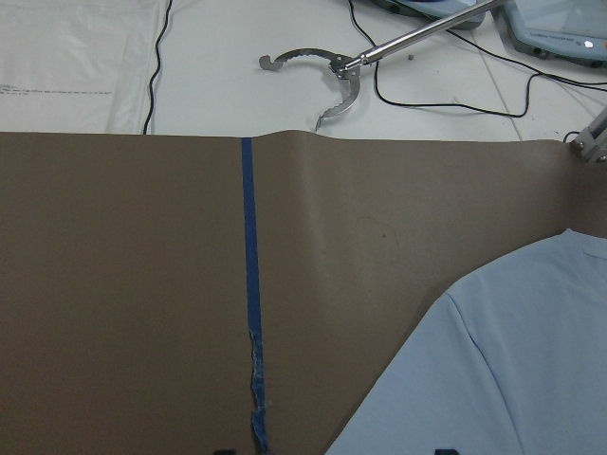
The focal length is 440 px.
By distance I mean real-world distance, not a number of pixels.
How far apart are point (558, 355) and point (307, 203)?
0.246 metres

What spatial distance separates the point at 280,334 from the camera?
0.340 metres

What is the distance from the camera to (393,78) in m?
0.677

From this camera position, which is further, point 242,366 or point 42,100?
point 42,100

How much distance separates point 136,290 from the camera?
34.2 cm

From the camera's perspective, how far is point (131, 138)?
1.368 ft

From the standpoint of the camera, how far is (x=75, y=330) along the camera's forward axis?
320 millimetres

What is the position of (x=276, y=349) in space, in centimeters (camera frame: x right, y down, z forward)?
(-2.1, 9.0, 33.3)

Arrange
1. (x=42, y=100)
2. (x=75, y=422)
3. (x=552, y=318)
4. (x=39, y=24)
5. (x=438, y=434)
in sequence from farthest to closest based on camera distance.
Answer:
1. (x=39, y=24)
2. (x=42, y=100)
3. (x=552, y=318)
4. (x=438, y=434)
5. (x=75, y=422)

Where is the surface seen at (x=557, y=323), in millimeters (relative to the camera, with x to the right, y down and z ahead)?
(217, 80, 377)

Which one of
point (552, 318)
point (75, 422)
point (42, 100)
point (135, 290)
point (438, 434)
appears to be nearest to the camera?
point (75, 422)

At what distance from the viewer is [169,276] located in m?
0.352

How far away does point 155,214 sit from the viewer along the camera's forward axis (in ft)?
1.244

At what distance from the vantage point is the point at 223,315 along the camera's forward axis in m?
0.341

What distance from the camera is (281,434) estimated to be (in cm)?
30.3

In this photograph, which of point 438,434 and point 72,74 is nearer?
point 438,434

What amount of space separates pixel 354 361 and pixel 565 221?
269 mm

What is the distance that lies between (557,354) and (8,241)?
1.482 feet

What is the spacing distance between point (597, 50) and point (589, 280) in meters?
0.533

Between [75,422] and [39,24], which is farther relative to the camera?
[39,24]

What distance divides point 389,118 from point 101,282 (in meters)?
0.451

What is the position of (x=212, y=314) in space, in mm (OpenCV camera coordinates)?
(-70, 65, 340)

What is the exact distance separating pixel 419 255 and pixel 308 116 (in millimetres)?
298
